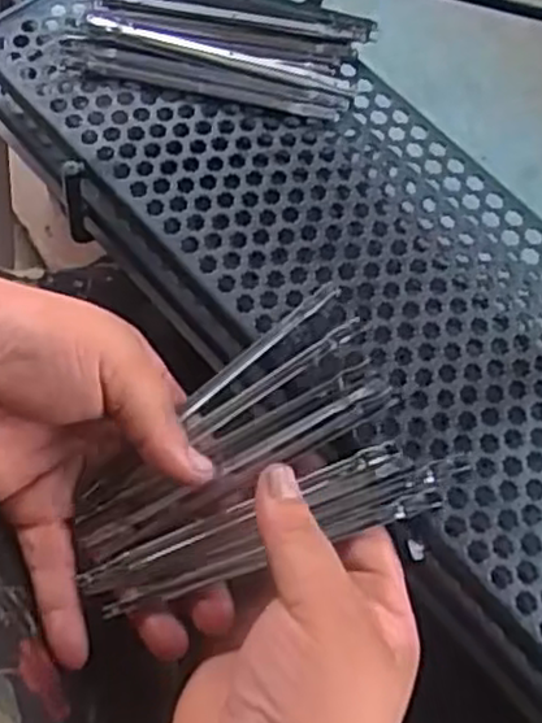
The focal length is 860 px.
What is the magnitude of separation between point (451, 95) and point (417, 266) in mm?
191

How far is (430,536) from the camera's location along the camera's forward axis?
346mm

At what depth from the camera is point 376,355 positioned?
1.187ft

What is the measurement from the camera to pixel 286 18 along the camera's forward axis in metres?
0.41

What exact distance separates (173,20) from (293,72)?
65 mm

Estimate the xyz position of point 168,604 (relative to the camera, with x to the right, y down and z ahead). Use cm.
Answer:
(-4.0, 9.1, 33.8)

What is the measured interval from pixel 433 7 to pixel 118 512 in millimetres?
376

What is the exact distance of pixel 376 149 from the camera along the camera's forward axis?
398mm

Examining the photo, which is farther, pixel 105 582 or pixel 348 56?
pixel 348 56

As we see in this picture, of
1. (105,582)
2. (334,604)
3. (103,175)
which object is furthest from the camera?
(103,175)

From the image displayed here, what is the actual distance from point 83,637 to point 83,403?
89 mm

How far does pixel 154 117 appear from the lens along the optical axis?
0.39m

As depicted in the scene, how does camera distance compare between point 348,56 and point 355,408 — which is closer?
point 355,408

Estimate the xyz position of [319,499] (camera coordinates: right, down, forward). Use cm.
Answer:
(1.8, 5.2, 34.3)

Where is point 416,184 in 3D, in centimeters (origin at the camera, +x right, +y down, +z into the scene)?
(6.7, -8.2, 39.4)

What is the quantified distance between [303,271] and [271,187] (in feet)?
0.14

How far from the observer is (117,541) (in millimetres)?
345

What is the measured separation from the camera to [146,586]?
33.9cm

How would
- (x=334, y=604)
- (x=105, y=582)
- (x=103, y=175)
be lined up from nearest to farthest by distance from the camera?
(x=334, y=604) < (x=105, y=582) < (x=103, y=175)

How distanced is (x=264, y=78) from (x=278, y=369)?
0.14 meters

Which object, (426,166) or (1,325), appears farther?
(426,166)

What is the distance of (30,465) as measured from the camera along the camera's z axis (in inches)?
13.27

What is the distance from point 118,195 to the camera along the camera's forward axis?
1.241 feet
